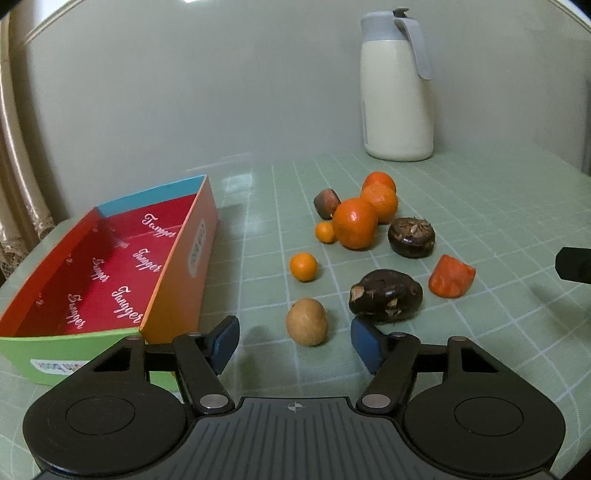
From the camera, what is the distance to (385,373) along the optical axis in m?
0.073

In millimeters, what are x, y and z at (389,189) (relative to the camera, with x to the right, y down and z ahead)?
(92, -63, 252)

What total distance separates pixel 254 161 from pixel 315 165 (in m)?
0.145

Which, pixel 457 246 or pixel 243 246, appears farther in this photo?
pixel 243 246

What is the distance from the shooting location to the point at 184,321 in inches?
6.18

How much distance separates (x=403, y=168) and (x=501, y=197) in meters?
0.161

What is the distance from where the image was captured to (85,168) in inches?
19.29

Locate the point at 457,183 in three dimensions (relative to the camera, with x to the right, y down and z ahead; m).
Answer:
(0.227, -0.098, 0.327)

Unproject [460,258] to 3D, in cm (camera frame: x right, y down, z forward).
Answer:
(14.0, 0.3, 20.4)

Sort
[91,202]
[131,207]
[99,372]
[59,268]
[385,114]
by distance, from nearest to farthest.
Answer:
[99,372], [59,268], [131,207], [385,114], [91,202]

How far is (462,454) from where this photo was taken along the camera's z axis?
36mm

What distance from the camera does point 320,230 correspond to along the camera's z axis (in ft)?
0.807

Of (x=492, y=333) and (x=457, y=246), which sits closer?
(x=492, y=333)

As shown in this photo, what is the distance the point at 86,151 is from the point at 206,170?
31.1 cm

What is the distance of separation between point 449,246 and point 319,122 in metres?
0.383

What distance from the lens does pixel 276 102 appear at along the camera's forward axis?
470 millimetres

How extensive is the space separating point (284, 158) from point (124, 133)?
0.353 meters

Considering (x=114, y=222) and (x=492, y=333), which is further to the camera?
(x=114, y=222)

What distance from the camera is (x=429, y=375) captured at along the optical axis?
0.125 meters

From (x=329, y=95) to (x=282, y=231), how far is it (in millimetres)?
346

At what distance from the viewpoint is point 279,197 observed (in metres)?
0.355

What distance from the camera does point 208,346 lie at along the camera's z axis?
10.2 cm

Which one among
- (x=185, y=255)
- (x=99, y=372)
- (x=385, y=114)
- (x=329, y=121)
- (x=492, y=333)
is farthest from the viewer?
(x=329, y=121)
